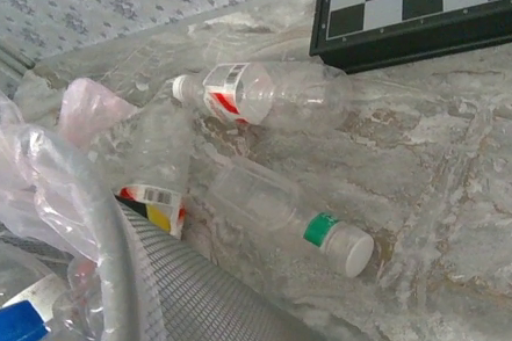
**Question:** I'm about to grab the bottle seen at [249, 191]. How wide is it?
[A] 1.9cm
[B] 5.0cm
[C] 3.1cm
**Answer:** B

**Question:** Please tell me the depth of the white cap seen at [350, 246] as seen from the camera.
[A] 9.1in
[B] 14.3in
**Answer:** B

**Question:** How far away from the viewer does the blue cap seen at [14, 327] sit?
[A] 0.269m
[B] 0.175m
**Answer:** B

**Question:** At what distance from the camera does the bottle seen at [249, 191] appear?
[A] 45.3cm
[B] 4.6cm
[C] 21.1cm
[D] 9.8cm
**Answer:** A

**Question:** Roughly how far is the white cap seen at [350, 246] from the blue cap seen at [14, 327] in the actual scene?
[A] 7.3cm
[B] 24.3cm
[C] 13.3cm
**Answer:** B

